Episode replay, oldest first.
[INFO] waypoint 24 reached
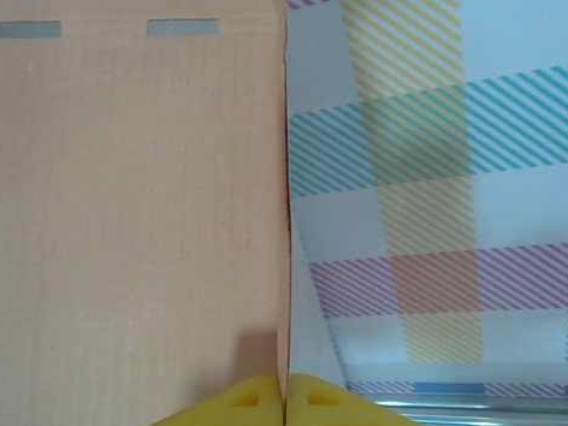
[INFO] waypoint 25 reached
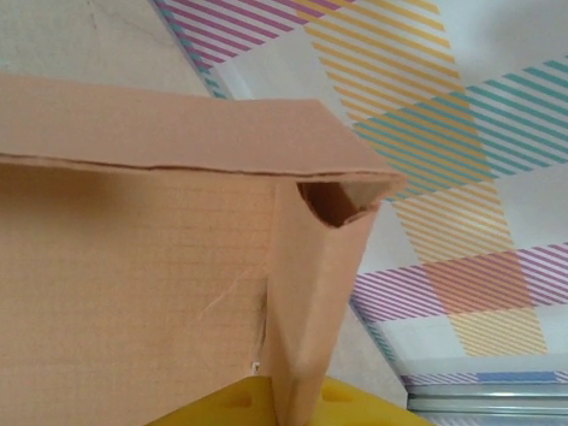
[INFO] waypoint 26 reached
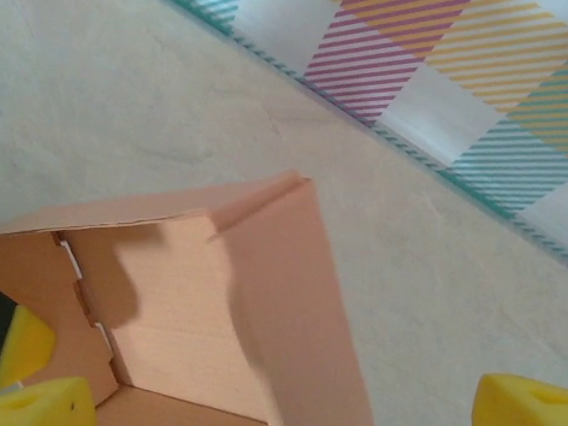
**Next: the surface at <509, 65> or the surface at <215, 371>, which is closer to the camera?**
the surface at <215, 371>

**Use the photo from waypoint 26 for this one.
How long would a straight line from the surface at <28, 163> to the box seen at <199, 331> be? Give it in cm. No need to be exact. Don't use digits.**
twenty-three centimetres

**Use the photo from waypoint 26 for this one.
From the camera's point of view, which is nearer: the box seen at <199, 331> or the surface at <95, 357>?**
the box seen at <199, 331>

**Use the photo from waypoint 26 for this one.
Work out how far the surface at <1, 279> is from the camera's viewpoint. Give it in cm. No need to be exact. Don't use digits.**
nineteen centimetres

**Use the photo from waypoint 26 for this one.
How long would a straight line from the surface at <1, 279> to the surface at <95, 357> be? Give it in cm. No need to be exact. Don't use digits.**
six centimetres

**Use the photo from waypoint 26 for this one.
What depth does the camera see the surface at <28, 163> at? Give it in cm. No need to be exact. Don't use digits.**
thirty-four centimetres

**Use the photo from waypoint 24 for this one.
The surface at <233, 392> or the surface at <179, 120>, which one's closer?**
the surface at <233, 392>

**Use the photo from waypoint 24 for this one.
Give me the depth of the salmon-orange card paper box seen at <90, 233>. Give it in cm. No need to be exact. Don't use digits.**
thirteen centimetres

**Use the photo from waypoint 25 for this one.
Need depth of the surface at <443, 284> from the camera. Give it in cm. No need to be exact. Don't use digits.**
forty-nine centimetres

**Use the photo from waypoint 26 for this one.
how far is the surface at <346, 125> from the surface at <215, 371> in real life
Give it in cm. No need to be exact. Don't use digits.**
thirty-two centimetres

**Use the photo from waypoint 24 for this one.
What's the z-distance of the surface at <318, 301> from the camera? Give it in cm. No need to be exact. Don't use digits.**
fifty-one centimetres

